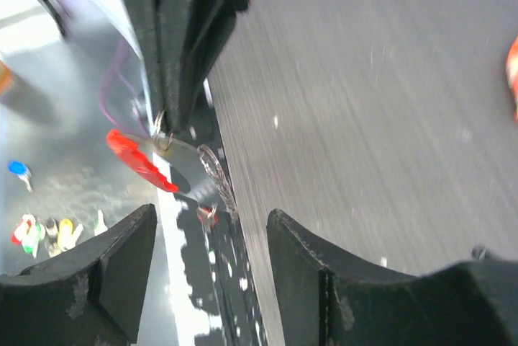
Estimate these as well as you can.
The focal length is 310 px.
How far left or right should I steer the arm to line up with the red tag at [121, 144] (metres)?
0.060 m left
Forward distance along the tool axis, fingertips to the red tag at [121, 144] (metres)?
0.068 m
